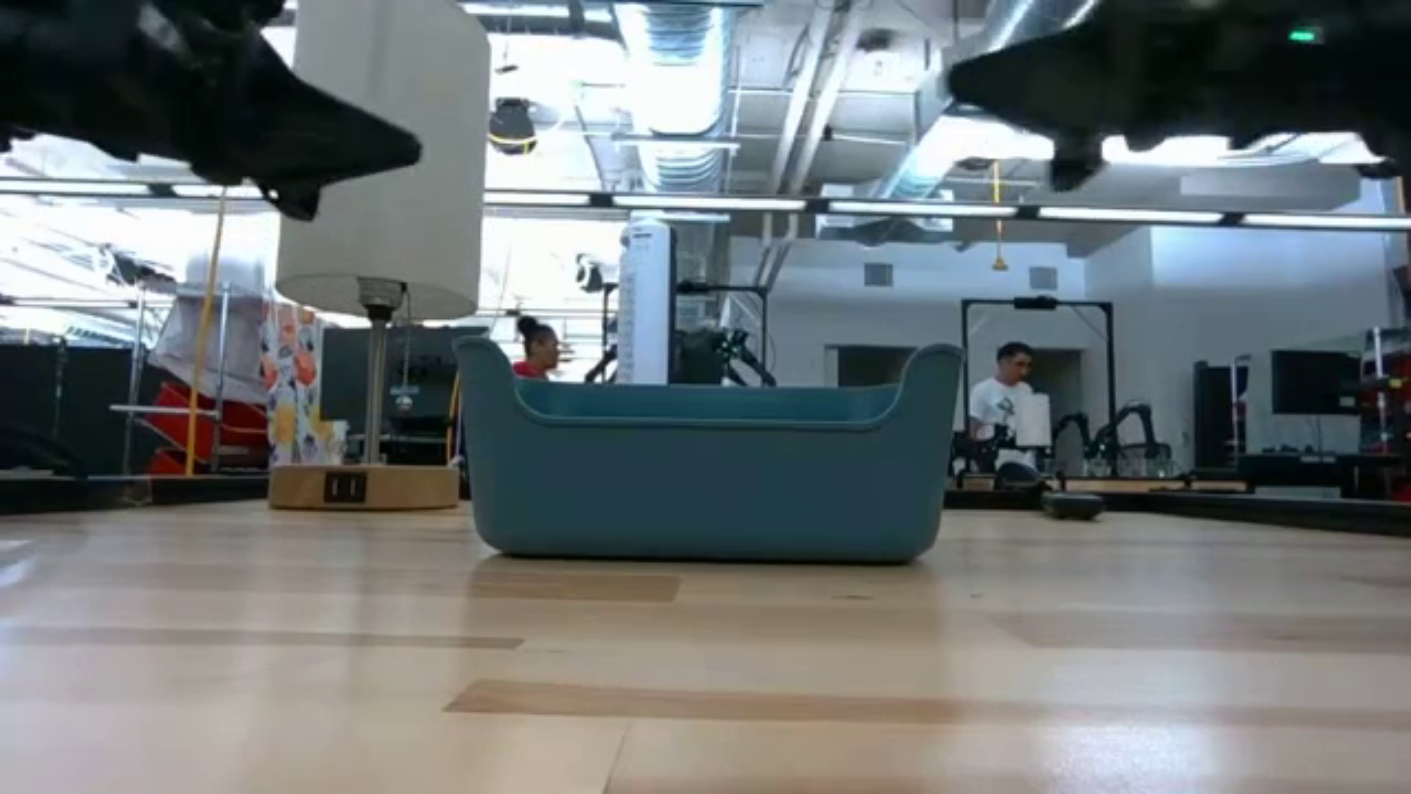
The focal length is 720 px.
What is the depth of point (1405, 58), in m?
0.297
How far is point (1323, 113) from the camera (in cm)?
31.4
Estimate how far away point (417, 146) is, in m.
0.364
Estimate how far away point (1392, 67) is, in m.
0.299
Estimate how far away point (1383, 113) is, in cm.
31.3
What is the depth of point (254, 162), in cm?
33.2
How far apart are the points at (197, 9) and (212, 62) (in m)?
0.044
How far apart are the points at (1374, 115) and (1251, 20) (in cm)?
13.3
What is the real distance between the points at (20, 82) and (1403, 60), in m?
0.586
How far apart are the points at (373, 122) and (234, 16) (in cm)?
9.0
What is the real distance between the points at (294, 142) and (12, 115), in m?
0.123
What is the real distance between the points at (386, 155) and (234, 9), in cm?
10.1
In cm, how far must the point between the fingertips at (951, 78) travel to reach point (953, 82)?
0.6
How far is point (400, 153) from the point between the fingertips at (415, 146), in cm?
1.1
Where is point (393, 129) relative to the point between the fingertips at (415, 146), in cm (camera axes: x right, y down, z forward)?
-0.7, -0.5, -1.0
